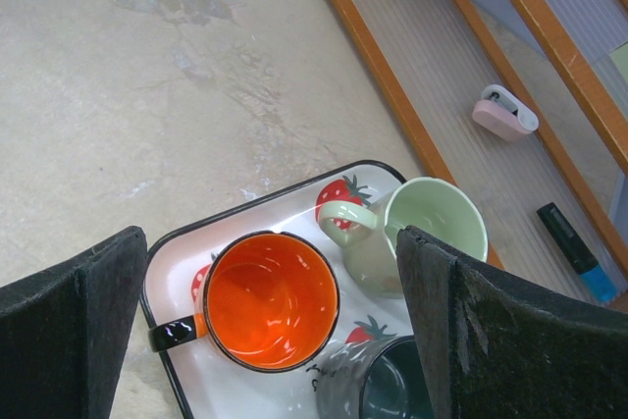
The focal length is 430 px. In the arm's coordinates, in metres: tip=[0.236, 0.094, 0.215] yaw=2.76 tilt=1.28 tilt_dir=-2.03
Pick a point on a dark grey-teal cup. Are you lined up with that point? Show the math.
Dark grey-teal cup: at (367, 372)
Where the gripper would land if it went straight down: (208, 302)
Gap right in the picture ≈ 0.096 m
Gap up in the picture ≈ -0.050 m
Picture right, in the arm's axes = (cos(yaw), sin(yaw)) = (cos(2.76), sin(2.76)) = (-0.928, 0.372)
Picture up, in the arm's axes = (-sin(yaw), cos(yaw)) = (-0.372, -0.928)
Move = gap right * picture right + gap up * picture up = 0.096 * (-0.928, 0.372) + (-0.050) * (-0.372, -0.928) = (-0.070, 0.082) m
New position = tip + move = (0.236, 0.094) + (-0.070, 0.082) = (0.166, 0.176) m
Distance to move = sqrt((-0.070)^2 + 0.082^2) = 0.108 m
Lined up (within 0.02 m)? 0.108 >= 0.02, so no
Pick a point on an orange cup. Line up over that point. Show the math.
Orange cup: at (269, 298)
Where the gripper would land if it went straight down: (208, 302)
Gap right in the picture ≈ 0.048 m
Gap up in the picture ≈ 0.003 m
Picture right, in the arm's axes = (cos(yaw), sin(yaw)) = (cos(2.76), sin(2.76)) = (-0.928, 0.372)
Picture up, in the arm's axes = (-sin(yaw), cos(yaw)) = (-0.372, -0.928)
Move = gap right * picture right + gap up * picture up = 0.048 * (-0.928, 0.372) + 0.003 * (-0.372, -0.928) = (-0.046, 0.015) m
New position = tip + move = (0.236, 0.094) + (-0.046, 0.015) = (0.190, 0.109) m
Distance to move = sqrt((-0.046)^2 + 0.015^2) = 0.048 m
Lined up to begin with (within 0.02 m)? 0.048 >= 0.02, so no
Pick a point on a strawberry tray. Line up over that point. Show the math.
Strawberry tray: at (220, 390)
Where the gripper would land if it went straight down: (208, 302)
Gap right in the picture ≈ 0.014 m
Gap up in the picture ≈ -0.063 m
Picture right, in the arm's axes = (cos(yaw), sin(yaw)) = (cos(2.76), sin(2.76)) = (-0.928, 0.372)
Picture up, in the arm's axes = (-sin(yaw), cos(yaw)) = (-0.372, -0.928)
Move = gap right * picture right + gap up * picture up = 0.014 * (-0.928, 0.372) + (-0.063) * (-0.372, -0.928) = (0.010, 0.064) m
New position = tip + move = (0.236, 0.094) + (0.010, 0.064) = (0.246, 0.158) m
Distance to move = sqrt(0.010^2 + 0.064^2) = 0.065 m
Lined up to begin with (within 0.02 m)? 0.065 >= 0.02, so no
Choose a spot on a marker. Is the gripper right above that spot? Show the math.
Marker: at (572, 246)
Where the gripper would land if it went straight down: (208, 302)
Gap right in the picture ≈ 0.357 m
Gap up in the picture ≈ 0.061 m
Picture right, in the arm's axes = (cos(yaw), sin(yaw)) = (cos(2.76), sin(2.76)) = (-0.928, 0.372)
Picture up, in the arm's axes = (-sin(yaw), cos(yaw)) = (-0.372, -0.928)
Move = gap right * picture right + gap up * picture up = 0.357 * (-0.928, 0.372) + 0.061 * (-0.372, -0.928) = (-0.354, 0.076) m
New position = tip + move = (0.236, 0.094) + (-0.354, 0.076) = (-0.118, 0.170) m
Distance to move = sqrt((-0.354)^2 + 0.076^2) = 0.362 m
Lined up (within 0.02 m)? 0.362 >= 0.02, so no
